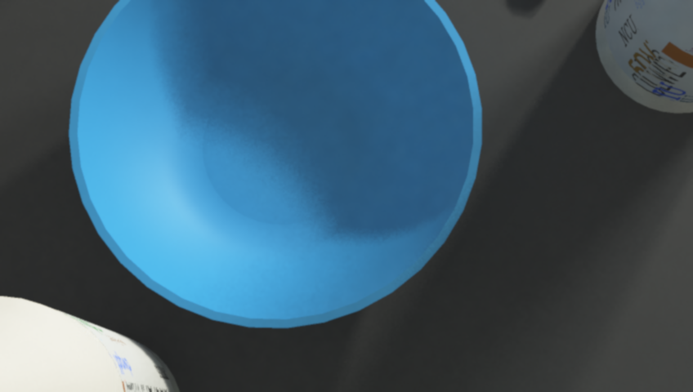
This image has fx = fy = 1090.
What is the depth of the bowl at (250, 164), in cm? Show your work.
Real size ≈ 14.3 cm
Edge pixels: (72, 164), (477, 164)
Size in the image = 477 - 72 = 405 px
Depth = focal length · real size / size in the image = 1090 · 14.3 / 405 = 38.5 cm
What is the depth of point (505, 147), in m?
0.427
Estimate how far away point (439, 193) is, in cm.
39.5
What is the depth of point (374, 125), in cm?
42.4
